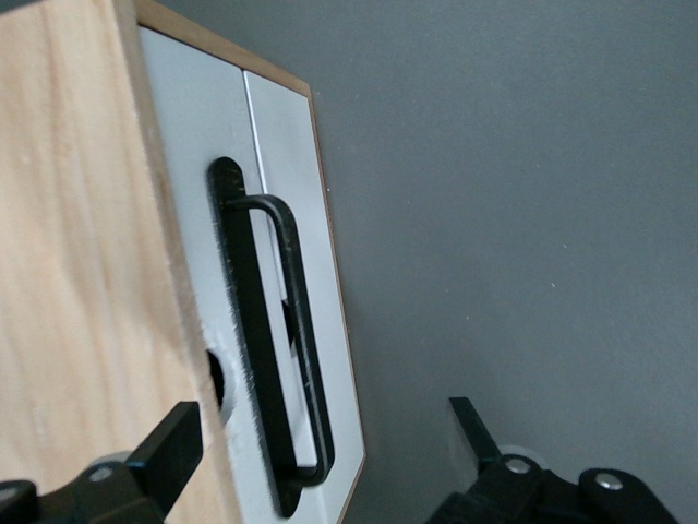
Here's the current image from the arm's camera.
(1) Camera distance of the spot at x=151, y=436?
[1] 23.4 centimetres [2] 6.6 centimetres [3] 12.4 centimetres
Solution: 3
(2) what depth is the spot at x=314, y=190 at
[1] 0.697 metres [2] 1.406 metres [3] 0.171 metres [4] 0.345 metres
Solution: 4
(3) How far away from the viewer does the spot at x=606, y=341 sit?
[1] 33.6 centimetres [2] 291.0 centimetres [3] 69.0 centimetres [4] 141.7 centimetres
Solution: 1
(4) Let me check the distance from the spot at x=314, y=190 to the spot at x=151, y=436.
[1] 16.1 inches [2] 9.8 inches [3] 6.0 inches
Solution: 2
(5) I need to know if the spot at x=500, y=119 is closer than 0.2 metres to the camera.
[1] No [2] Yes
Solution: 1
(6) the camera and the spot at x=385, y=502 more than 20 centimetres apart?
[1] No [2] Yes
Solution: 2
